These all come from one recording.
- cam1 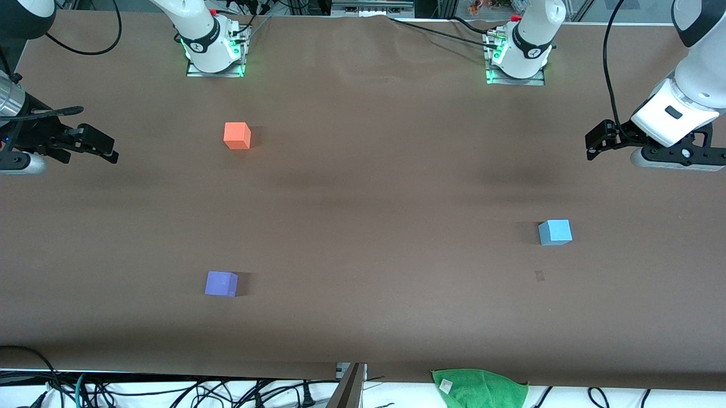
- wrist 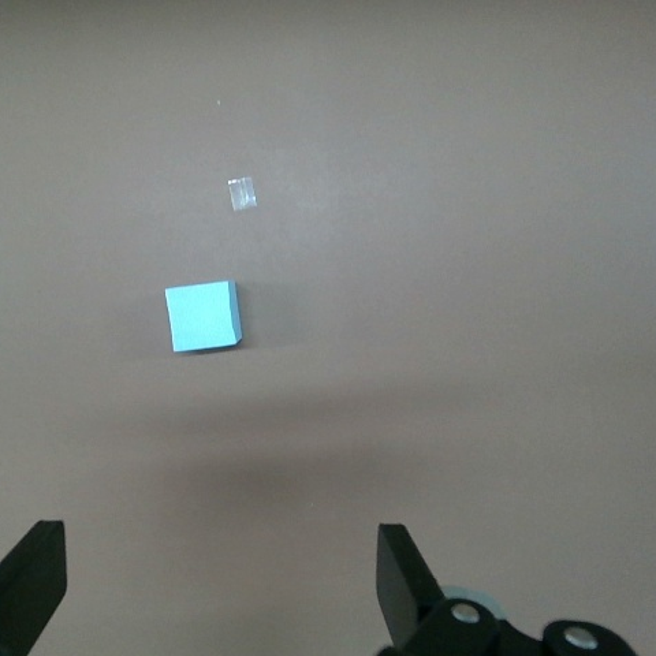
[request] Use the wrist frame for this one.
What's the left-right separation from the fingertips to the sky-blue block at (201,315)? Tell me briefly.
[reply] Estimate: 4.2cm to the left.
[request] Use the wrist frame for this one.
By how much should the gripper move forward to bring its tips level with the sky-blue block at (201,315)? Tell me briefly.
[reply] Around 34.0cm forward.
